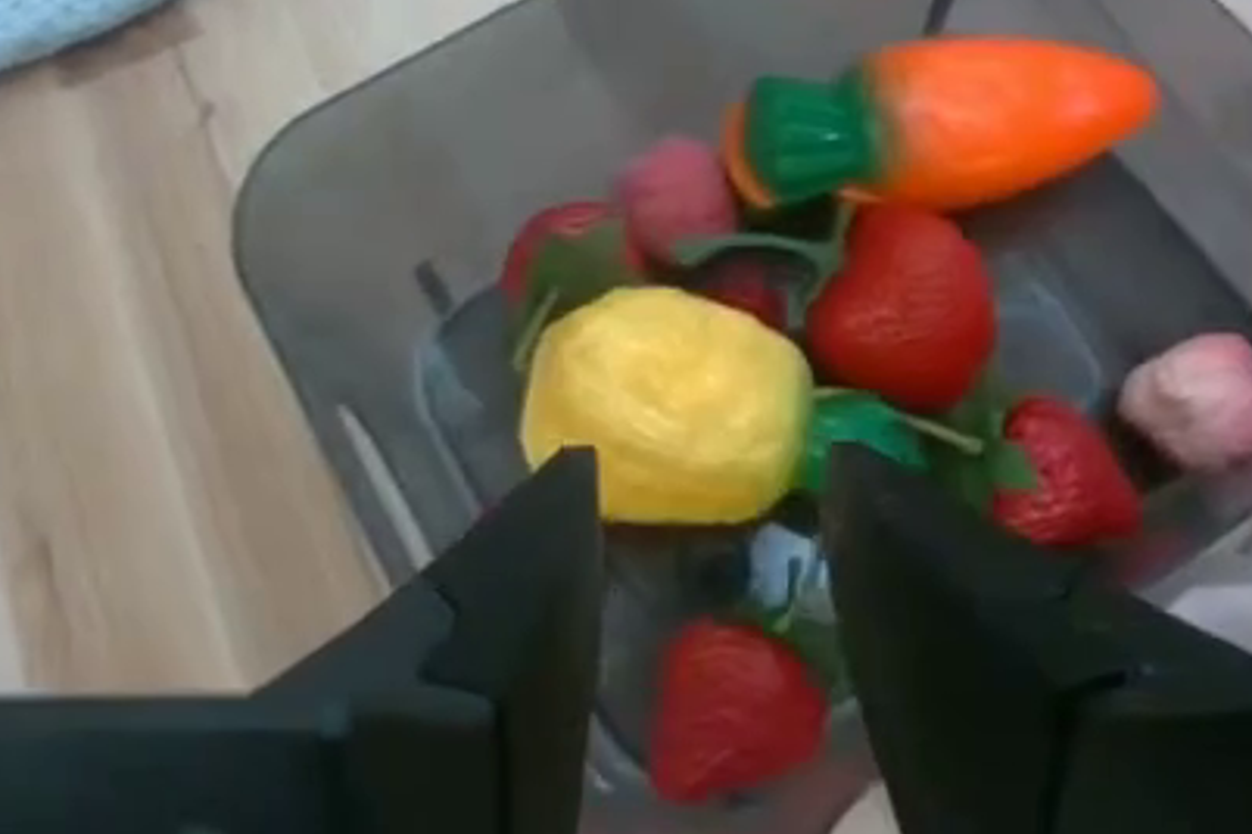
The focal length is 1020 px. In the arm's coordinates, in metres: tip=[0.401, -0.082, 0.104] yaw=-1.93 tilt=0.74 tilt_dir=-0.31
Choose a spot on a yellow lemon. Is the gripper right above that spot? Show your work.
Yellow lemon: at (661, 402)
Spot straight below the gripper: (693, 597)
Error right in the picture: about -0.005 m
Error up in the picture: about 0.031 m
Picture right, in the arm's axes = (cos(yaw), sin(yaw)) = (cos(-1.93), sin(-1.93)) = (-0.352, -0.936)
Picture up, in the arm's axes = (-sin(yaw), cos(yaw)) = (0.936, -0.352)
Move = error right * picture right + error up * picture up = -0.005 * (-0.352, -0.936) + 0.031 * (0.936, -0.352) = (0.031, -0.006) m
Target = tip + move = (0.401, -0.082) + (0.031, -0.006) = (0.432, -0.088) m
Distance to move = sqrt(0.031^2 + (-0.006)^2) = 0.032 m
Lined up (within 0.02 m)? 0.032 >= 0.02, so no
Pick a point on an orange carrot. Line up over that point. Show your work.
Orange carrot: at (957, 113)
Spot straight below the gripper: (693, 597)
Error right in the picture: about 0.059 m
Error up in the picture: about 0.097 m
Picture right, in the arm's axes = (cos(yaw), sin(yaw)) = (cos(-1.93), sin(-1.93)) = (-0.352, -0.936)
Picture up, in the arm's axes = (-sin(yaw), cos(yaw)) = (0.936, -0.352)
Move = error right * picture right + error up * picture up = 0.059 * (-0.352, -0.936) + 0.097 * (0.936, -0.352) = (0.070, -0.089) m
Target = tip + move = (0.401, -0.082) + (0.070, -0.089) = (0.471, -0.171) m
Distance to move = sqrt(0.070^2 + (-0.089)^2) = 0.113 m
Lined up to begin with (within 0.02 m)? 0.113 >= 0.02, so no
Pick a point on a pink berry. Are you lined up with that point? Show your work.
Pink berry: at (1197, 393)
Spot straight below the gripper: (693, 597)
Error right in the picture: about 0.103 m
Error up in the picture: about 0.038 m
Picture right, in the arm's axes = (cos(yaw), sin(yaw)) = (cos(-1.93), sin(-1.93)) = (-0.352, -0.936)
Picture up, in the arm's axes = (-sin(yaw), cos(yaw)) = (0.936, -0.352)
Move = error right * picture right + error up * picture up = 0.103 * (-0.352, -0.936) + 0.038 * (0.936, -0.352) = (-0.001, -0.110) m
Target = tip + move = (0.401, -0.082) + (-0.001, -0.110) = (0.400, -0.192) m
Distance to move = sqrt((-0.001)^2 + (-0.110)^2) = 0.110 m
Lined up (within 0.02 m)? 0.110 >= 0.02, so no
